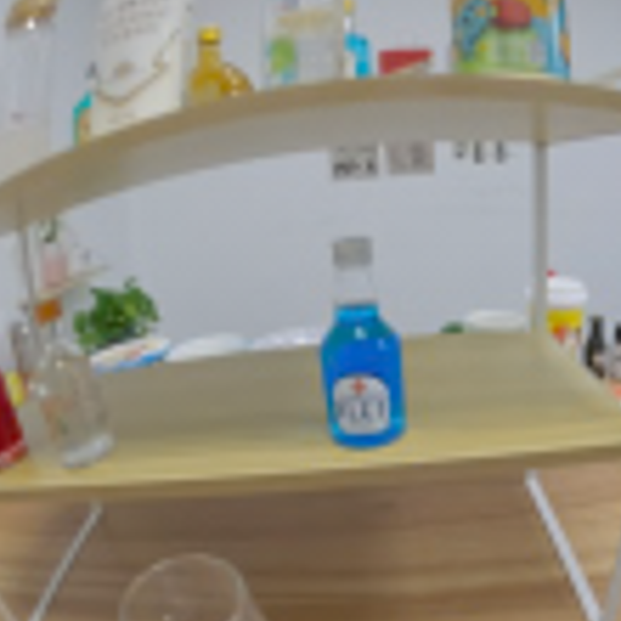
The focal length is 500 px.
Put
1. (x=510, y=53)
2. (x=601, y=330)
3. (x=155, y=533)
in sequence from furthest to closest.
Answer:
(x=601, y=330)
(x=155, y=533)
(x=510, y=53)

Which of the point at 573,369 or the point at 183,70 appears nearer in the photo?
the point at 183,70

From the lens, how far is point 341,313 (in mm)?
234

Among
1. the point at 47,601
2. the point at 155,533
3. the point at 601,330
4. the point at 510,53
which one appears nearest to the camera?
the point at 510,53

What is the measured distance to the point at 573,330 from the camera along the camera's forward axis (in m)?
0.615

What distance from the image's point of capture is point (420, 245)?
1999 mm

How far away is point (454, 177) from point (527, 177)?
0.308 m

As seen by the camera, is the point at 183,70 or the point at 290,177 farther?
the point at 290,177

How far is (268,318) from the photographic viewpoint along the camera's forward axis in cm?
215.9

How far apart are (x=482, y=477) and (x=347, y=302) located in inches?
12.26

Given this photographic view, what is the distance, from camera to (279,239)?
2069mm

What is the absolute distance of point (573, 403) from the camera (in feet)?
0.818

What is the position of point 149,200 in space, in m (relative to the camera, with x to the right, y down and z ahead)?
(-0.734, -0.516, 2.097)

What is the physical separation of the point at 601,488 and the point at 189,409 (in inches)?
15.00

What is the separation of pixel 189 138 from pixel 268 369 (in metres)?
0.205

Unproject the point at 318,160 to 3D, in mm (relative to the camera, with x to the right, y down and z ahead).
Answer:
(8, -617, 1972)

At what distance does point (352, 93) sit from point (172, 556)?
40.4 cm

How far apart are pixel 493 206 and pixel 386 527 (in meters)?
1.778

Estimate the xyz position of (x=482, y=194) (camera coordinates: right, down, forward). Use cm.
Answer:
(67.1, -50.0, 191.2)

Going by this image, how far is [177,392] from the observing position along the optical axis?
0.359 meters

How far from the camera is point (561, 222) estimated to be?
1894mm

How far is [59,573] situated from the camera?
15.36 inches
